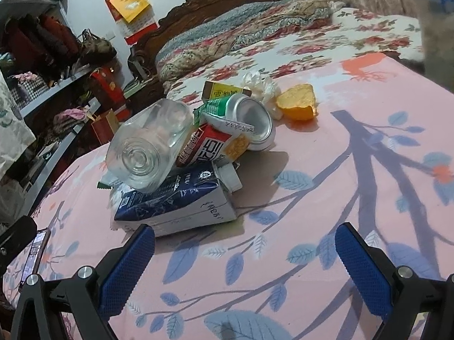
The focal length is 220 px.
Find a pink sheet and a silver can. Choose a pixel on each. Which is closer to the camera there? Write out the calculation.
Pink sheet: pixel (248, 308), depth ≈ 14.6 cm
Silver can: pixel (242, 108), depth ≈ 22.0 cm
Depths: 14.6 < 22.0
Closer to the camera: pink sheet
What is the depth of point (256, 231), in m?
0.198
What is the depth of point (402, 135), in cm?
21.8
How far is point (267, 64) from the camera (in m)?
0.860
